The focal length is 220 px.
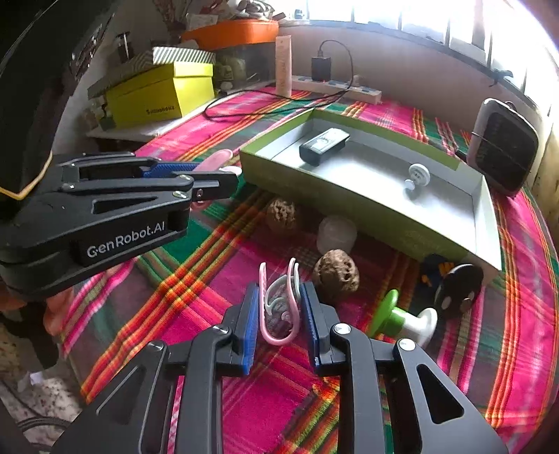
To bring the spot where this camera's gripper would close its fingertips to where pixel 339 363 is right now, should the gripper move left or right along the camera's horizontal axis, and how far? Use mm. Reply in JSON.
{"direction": "right", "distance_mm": 20}

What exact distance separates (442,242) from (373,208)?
0.06m

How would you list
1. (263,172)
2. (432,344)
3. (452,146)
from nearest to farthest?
1. (432,344)
2. (263,172)
3. (452,146)

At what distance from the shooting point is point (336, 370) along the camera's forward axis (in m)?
0.06

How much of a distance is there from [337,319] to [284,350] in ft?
0.14

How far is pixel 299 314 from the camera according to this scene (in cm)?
10.8

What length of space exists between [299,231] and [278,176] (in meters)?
0.05

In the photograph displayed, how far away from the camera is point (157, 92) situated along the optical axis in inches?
12.84

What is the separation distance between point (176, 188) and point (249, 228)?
0.275 feet

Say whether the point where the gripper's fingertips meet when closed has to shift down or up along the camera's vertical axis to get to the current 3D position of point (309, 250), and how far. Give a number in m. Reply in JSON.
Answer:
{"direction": "up", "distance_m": 0.025}

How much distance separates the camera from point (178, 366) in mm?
62

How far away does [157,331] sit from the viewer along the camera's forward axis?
0.12 meters

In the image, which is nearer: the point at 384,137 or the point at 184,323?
the point at 184,323

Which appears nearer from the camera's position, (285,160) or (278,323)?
(278,323)

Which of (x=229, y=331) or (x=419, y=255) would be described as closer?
(x=229, y=331)

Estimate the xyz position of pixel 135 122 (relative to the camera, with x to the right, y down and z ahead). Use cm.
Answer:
(-35.7, -28.1, 39.6)

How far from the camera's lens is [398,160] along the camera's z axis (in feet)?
0.73

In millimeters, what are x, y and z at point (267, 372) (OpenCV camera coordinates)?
(-6, 77, 103)

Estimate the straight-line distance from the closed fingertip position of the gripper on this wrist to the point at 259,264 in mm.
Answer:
29

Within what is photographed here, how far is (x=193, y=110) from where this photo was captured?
395 millimetres

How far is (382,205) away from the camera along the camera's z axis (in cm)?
13.0

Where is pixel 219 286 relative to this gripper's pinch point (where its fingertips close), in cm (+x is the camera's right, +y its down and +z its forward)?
(-4.1, -0.1, 0.9)

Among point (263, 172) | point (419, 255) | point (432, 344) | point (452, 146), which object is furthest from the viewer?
point (452, 146)

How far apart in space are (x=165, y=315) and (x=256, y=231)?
9.3cm

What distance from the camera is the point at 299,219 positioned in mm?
151

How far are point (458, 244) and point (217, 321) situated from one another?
0.17m

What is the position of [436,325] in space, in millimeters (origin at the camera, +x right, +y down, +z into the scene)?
(108, 62, 107)
